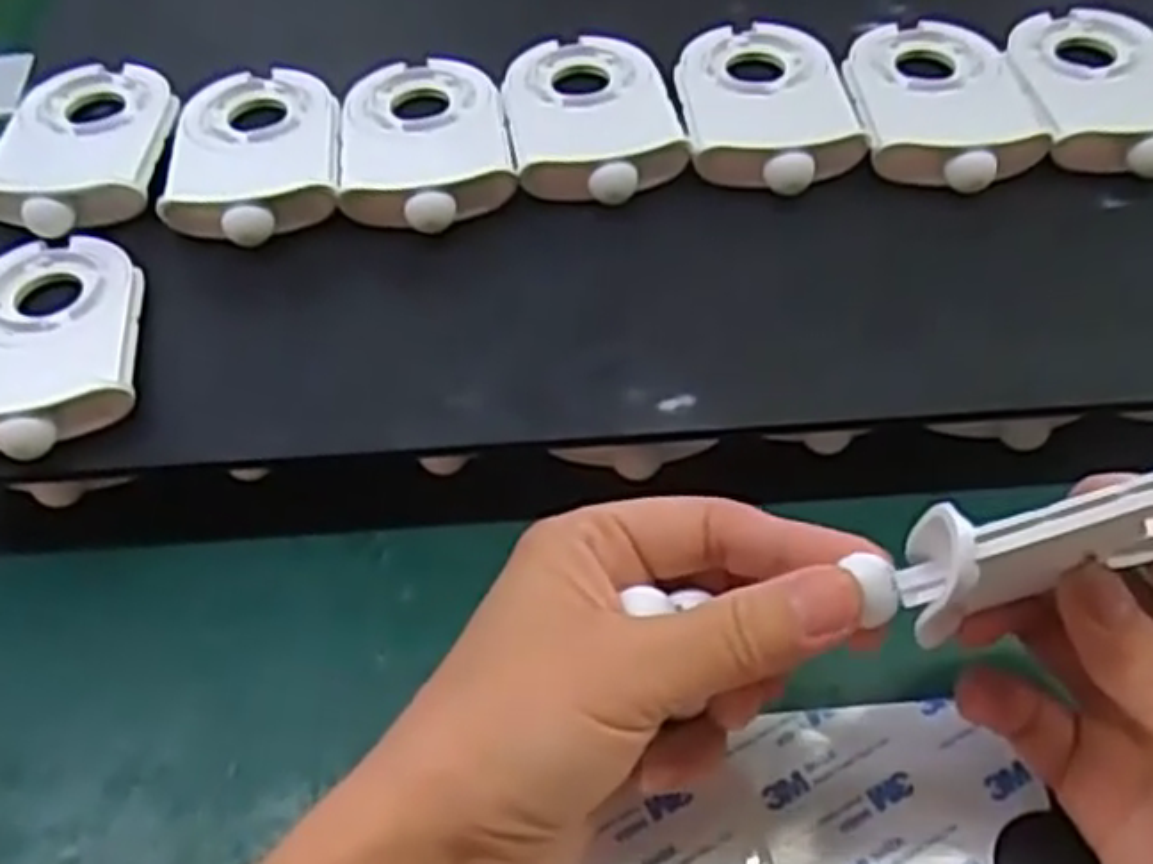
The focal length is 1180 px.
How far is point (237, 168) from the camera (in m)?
0.400
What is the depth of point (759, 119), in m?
0.406
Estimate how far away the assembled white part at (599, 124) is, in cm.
41.1
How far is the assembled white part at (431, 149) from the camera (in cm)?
40.8
